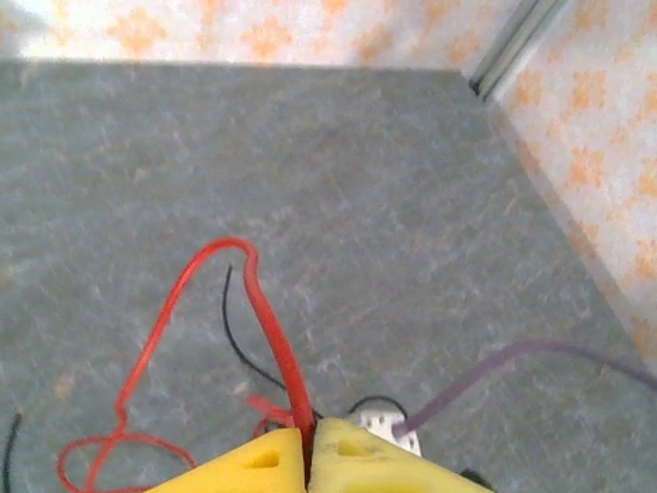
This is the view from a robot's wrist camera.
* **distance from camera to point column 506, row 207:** 66 centimetres
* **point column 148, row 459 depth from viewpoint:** 38 centimetres
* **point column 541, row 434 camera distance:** 50 centimetres
